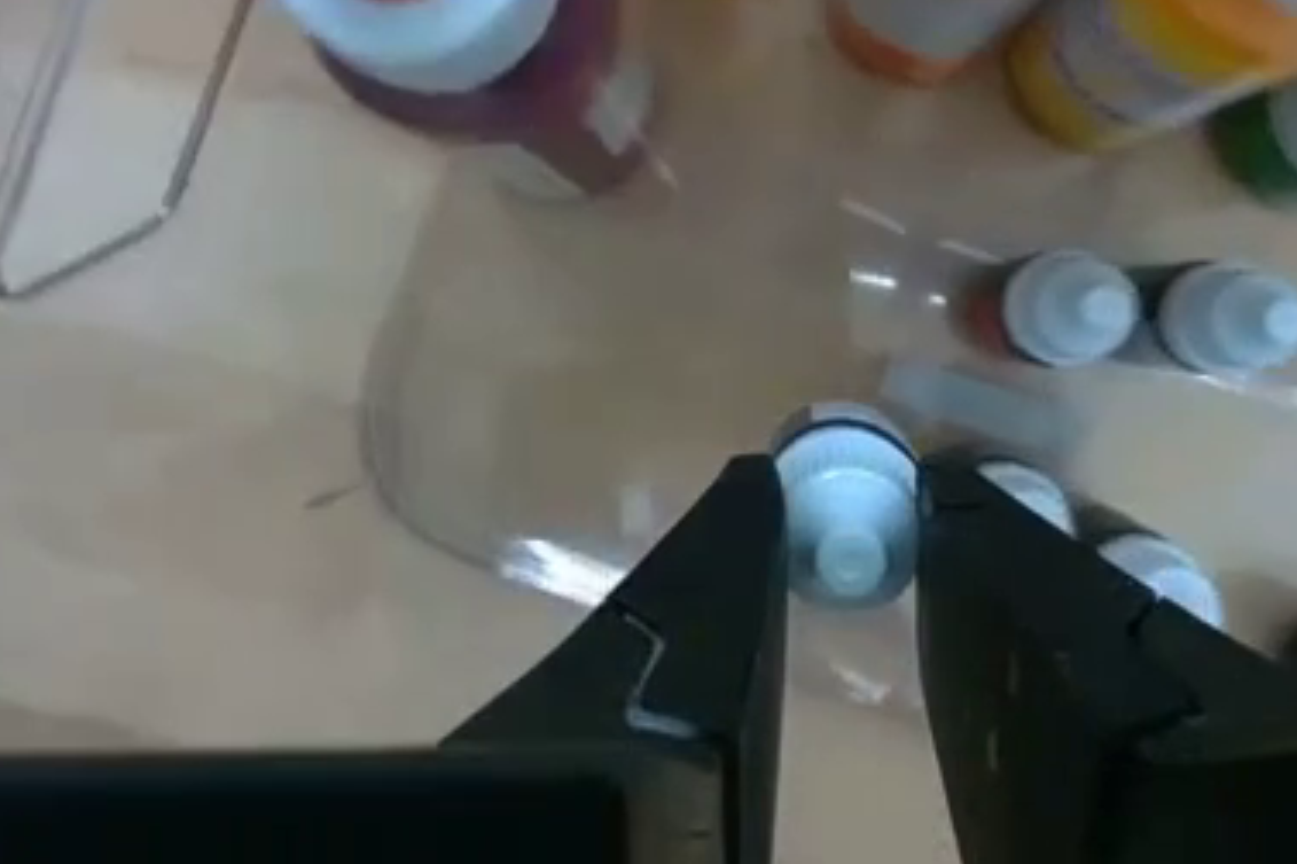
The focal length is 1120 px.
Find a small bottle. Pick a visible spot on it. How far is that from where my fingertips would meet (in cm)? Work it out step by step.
Where the fingertips would meet: at (867, 521), depth ≈ 10.9 cm
Small bottle: at (1229, 311), depth ≈ 16.6 cm
Ahead = object depth − fingertip depth = 16.6 − 10.9 = 5.7 cm
Right of the fingertips ≈ 6.0 cm
Down from the fingertips ≈ -2.1 cm
Straight-line distance = √(ahead² + right² + down²) = √(5.7² + 6.0² + (-2.1)²) = 8.5 cm
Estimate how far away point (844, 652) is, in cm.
20.9
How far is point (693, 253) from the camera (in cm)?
20.9
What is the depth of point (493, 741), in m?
0.057
